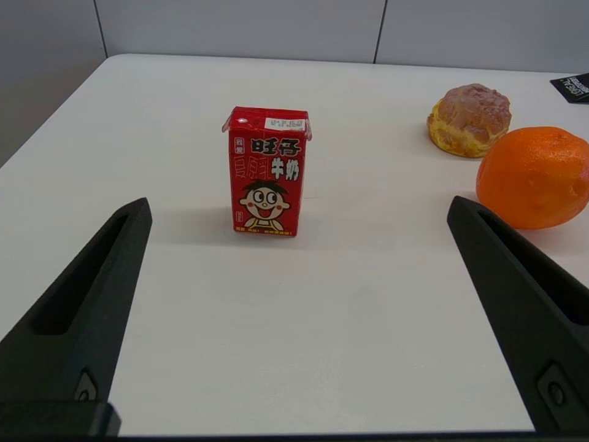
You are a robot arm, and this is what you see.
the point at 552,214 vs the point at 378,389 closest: the point at 378,389
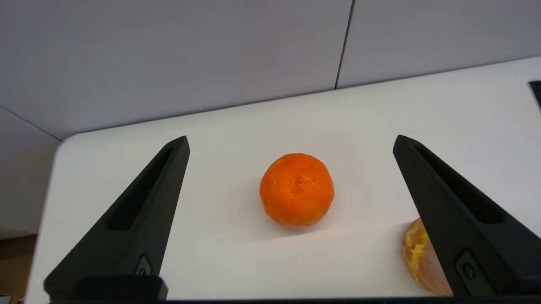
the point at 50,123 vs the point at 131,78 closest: the point at 131,78
